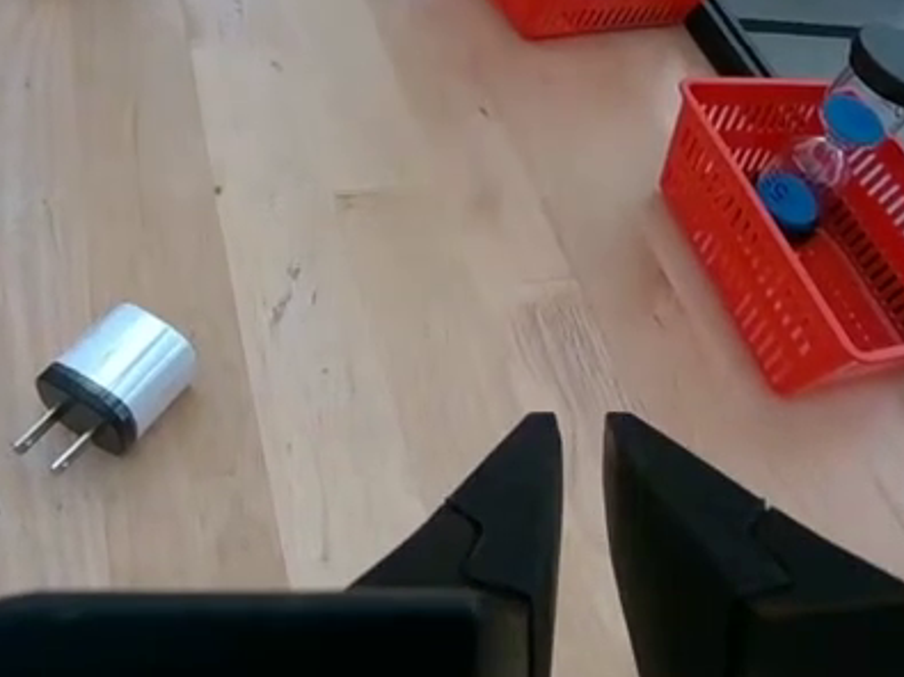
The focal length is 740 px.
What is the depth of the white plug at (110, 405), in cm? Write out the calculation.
Real size: about 3.3 cm
Endpoints: (62, 352), (139, 437)
Size in the image = sqrt((139 - 62)^2 + (437 - 352)^2) = 115 px
Distance = focal length * real size / size in the image = 740 * 3.3 / 115 = 21.2 cm
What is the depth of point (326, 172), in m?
0.318
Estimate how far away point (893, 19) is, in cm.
243.3
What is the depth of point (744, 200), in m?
0.305
